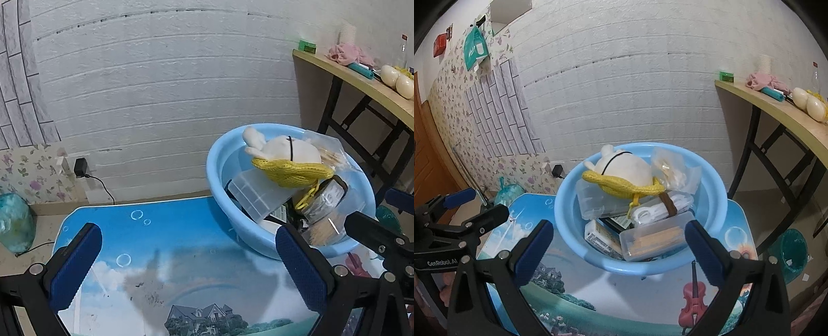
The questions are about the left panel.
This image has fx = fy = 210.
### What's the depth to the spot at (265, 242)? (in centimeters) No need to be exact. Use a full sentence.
Seen from the camera, the spot at (265, 242) lies at a depth of 18 cm.

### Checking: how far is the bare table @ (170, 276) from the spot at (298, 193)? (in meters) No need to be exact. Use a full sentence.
The distance from the bare table @ (170, 276) to the spot at (298, 193) is 0.20 m.

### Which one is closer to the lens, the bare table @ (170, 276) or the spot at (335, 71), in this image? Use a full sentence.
Of the bare table @ (170, 276) and the spot at (335, 71), the shallower in depth is the bare table @ (170, 276).

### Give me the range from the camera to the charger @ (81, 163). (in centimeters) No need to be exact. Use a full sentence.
The camera sees the charger @ (81, 163) at a depth of 69 cm.

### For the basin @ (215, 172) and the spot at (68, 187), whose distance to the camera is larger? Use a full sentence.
Of the two, the basin @ (215, 172) and the spot at (68, 187), the farther is the spot at (68, 187).

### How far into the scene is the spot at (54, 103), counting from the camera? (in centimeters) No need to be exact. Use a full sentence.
Along the camera's viewing axis, the spot at (54, 103) is 55 cm out.

